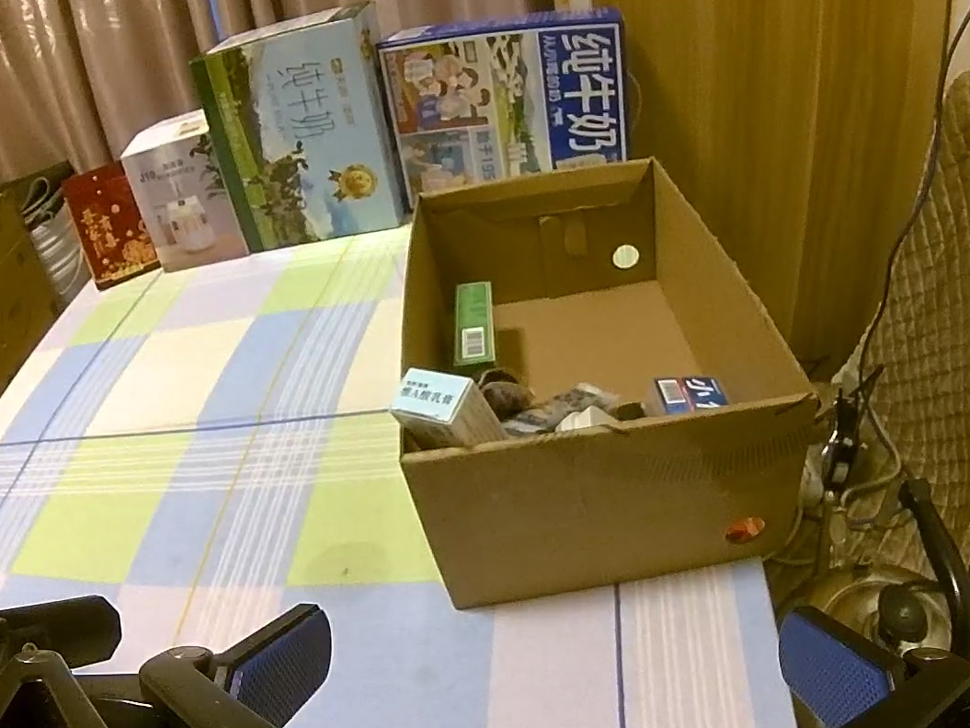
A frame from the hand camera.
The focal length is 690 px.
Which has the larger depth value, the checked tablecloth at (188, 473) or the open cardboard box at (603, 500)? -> the checked tablecloth
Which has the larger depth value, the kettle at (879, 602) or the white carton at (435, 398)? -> the kettle
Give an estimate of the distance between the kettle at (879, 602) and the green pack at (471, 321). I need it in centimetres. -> about 40.1 cm
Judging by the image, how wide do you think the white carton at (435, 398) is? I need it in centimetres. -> about 4.8 cm
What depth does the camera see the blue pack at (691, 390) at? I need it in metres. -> about 0.483 m
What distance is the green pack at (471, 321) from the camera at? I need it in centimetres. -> about 53.5 cm
